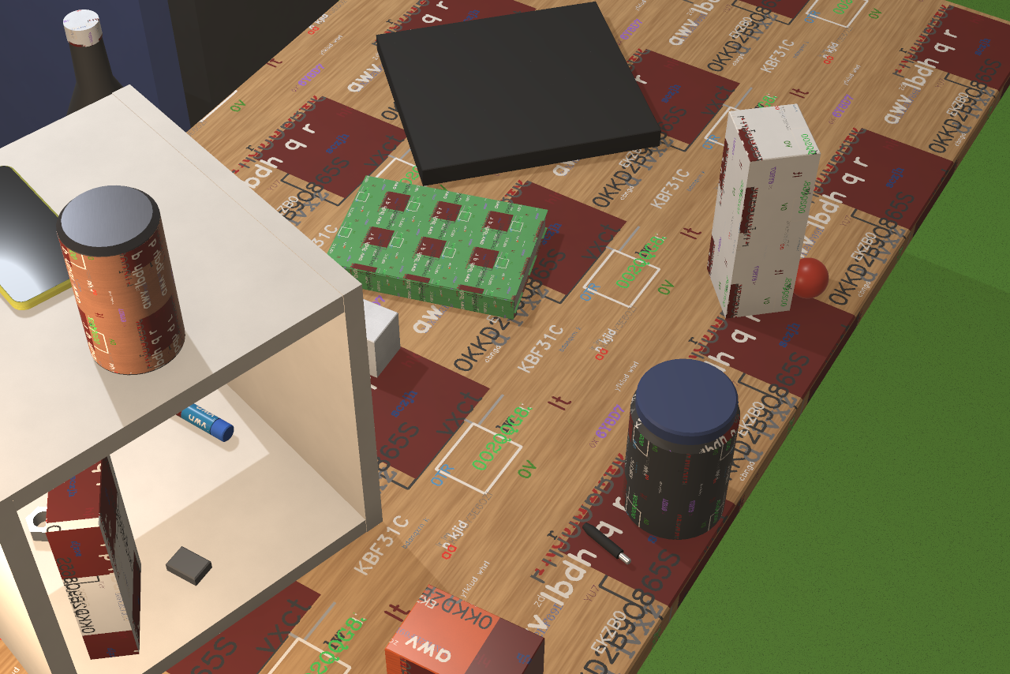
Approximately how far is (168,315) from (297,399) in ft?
0.887

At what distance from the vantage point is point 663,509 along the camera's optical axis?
4.308 ft

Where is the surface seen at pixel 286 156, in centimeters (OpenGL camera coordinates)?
(-23.3, 19.2, -168.1)

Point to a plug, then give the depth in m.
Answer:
(605, 542), 1.335 m

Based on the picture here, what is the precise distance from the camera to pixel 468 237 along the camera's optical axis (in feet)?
5.124

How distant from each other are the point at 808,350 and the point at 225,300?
0.608 meters

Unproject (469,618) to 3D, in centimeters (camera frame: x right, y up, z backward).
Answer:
(-2.5, -19.9, -112.0)

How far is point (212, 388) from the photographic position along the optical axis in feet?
3.598

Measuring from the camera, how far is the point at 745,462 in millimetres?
1406

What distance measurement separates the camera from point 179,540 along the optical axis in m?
1.325

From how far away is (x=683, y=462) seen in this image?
1.263m

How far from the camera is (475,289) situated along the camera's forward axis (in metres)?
1.513

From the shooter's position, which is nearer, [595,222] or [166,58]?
[595,222]

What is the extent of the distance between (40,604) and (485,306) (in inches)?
22.06

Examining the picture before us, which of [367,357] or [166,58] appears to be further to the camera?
[166,58]

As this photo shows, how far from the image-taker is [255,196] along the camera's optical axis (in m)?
1.209

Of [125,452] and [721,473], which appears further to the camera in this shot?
[125,452]

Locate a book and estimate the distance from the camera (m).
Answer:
(439, 245), 1.553 m

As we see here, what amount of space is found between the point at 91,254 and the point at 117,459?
423mm
